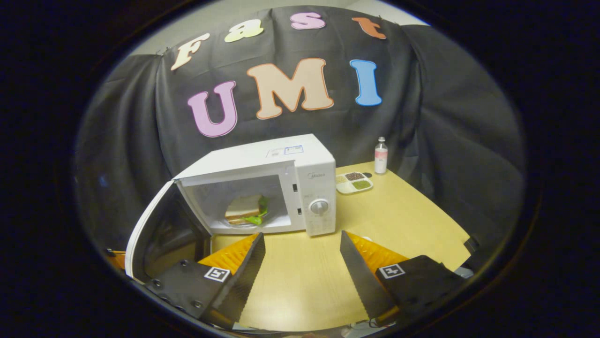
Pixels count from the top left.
(1) Give me the direct distance from the point at (178, 157) to the point at (372, 109). I need it in inches. Reply in plain English.
Solution: Straight-line distance, the point at (178, 157) to the point at (372, 109): 46 in.
(2) Give me the direct distance from the point at (377, 253) to the point at (411, 210). I need it in inches. Reply in plain English.
Solution: Straight-line distance, the point at (377, 253) to the point at (411, 210): 18 in.
(3) Give me the direct distance from the point at (281, 173) to the point at (238, 209). I need it in inches. Reply in plain English.
Solution: Straight-line distance, the point at (281, 173) to the point at (238, 209): 9 in.
(4) camera to the point at (238, 209) distance pls
I need it in inches. Use a full sentence.
Solution: The point at (238, 209) has a depth from the camera of 17 in.
(5) What depth does the camera see the point at (377, 253) at? I need it in inches. Use a full sentence.
Solution: The point at (377, 253) lies at roughly 4 in from the camera.
(6) i need the depth for the point at (372, 109)
I need it in inches. Use a full sentence.
Solution: Along the camera's viewing axis, the point at (372, 109) is 26 in out.
